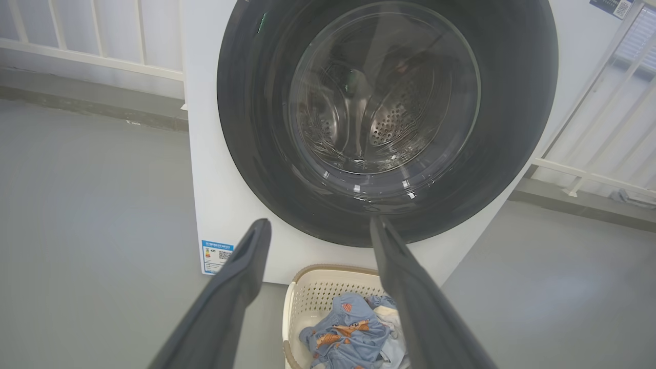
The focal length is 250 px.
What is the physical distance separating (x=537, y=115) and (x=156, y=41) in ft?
4.135

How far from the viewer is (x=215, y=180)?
0.443 meters

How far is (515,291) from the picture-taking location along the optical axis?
78.0 centimetres

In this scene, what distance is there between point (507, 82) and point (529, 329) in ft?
2.320

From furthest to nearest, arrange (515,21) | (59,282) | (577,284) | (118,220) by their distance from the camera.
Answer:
(577,284) → (118,220) → (59,282) → (515,21)

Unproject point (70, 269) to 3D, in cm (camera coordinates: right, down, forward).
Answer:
(-57.8, 20.5, 54.1)

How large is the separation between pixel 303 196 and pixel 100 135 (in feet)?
3.532

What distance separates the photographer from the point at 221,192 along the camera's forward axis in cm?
45.7

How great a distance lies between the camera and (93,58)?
1013mm

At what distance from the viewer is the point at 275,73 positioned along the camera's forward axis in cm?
34.5

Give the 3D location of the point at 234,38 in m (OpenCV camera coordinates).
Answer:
(-0.111, -0.168, 0.300)

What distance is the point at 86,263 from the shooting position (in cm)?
56.1

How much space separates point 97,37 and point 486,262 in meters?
1.716

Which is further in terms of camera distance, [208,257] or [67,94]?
[67,94]

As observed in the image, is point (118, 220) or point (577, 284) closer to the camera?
point (118, 220)

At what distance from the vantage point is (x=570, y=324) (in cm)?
70.4

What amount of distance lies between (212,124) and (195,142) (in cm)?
4.6

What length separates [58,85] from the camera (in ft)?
3.530

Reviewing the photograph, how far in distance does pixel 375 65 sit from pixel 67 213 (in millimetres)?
872

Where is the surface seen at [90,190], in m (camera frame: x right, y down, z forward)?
(-0.723, 0.038, 0.748)

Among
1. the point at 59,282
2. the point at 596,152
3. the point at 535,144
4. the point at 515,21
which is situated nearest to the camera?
the point at 515,21

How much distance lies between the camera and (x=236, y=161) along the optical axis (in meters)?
0.390
